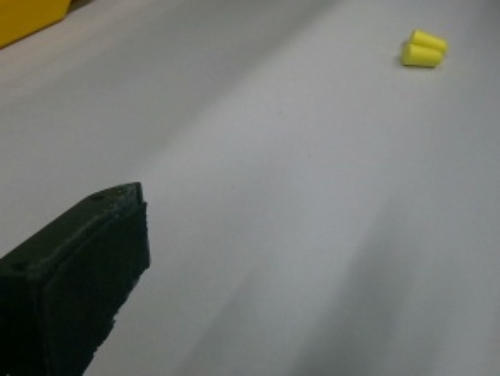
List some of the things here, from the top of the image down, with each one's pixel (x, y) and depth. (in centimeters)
yellow foam earplug: [420, 38], 22.7 cm
yellow foam earplug: [412, 55], 22.1 cm

